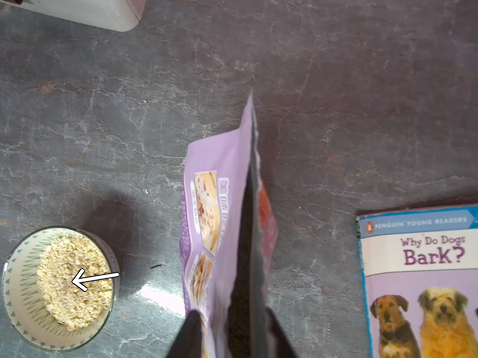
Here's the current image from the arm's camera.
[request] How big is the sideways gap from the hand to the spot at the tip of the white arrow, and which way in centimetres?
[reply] Left: 15.9 cm
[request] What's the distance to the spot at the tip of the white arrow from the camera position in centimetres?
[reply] 25.2 cm
